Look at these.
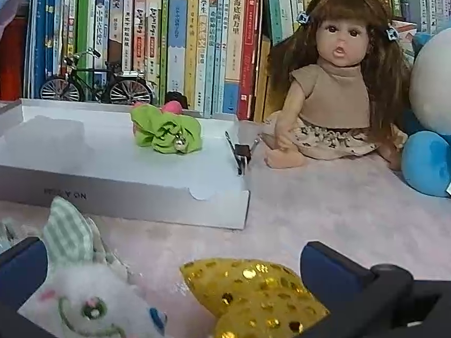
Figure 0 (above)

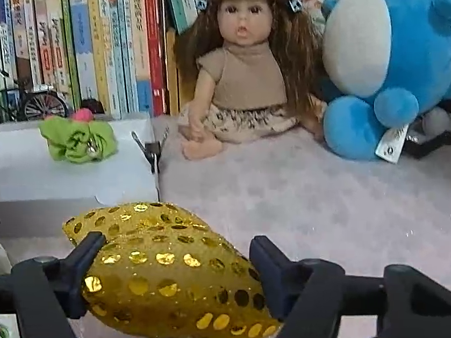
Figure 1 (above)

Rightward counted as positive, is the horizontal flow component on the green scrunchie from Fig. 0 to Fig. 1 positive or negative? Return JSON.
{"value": "negative"}
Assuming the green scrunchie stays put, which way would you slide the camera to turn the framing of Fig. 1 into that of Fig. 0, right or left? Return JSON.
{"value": "left"}
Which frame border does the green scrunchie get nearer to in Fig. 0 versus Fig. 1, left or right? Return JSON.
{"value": "right"}
